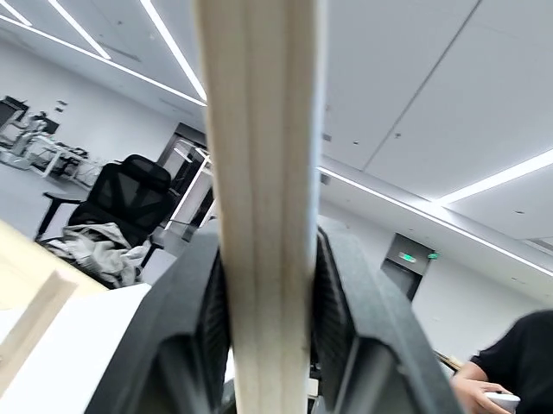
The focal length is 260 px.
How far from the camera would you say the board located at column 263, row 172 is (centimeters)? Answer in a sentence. The camera sees the board located at column 263, row 172 at a depth of 5.7 centimetres.
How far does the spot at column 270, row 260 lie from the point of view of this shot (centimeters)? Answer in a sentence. The distance from the camera to the spot at column 270, row 260 is 6.4 centimetres.
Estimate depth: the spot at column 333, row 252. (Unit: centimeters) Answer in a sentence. From the lens, the spot at column 333, row 252 is about 6.7 centimetres away.
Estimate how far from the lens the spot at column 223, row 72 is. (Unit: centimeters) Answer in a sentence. From the lens, the spot at column 223, row 72 is about 4.8 centimetres away.
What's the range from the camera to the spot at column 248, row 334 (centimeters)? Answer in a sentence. Relative to the camera, the spot at column 248, row 334 sits at a depth of 7.5 centimetres.
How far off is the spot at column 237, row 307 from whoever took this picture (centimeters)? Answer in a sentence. The distance from the camera to the spot at column 237, row 307 is 7.1 centimetres.
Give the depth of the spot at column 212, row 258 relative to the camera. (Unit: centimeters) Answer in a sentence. The z-distance from the camera to the spot at column 212, row 258 is 6.7 centimetres.
